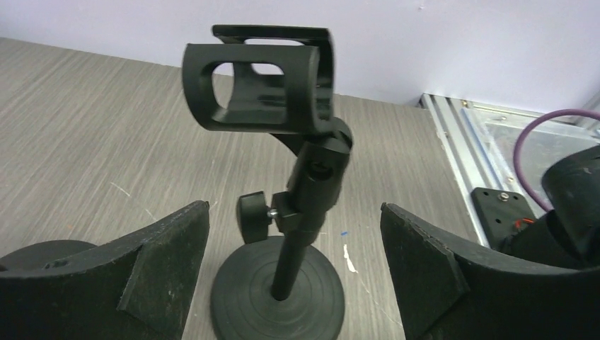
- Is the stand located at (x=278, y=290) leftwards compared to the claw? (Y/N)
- Y
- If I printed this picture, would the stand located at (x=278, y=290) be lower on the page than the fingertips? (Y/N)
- Y.
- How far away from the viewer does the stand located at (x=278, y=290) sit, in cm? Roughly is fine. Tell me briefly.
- I'd estimate 23cm.
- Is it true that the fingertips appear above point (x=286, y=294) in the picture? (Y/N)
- Y.
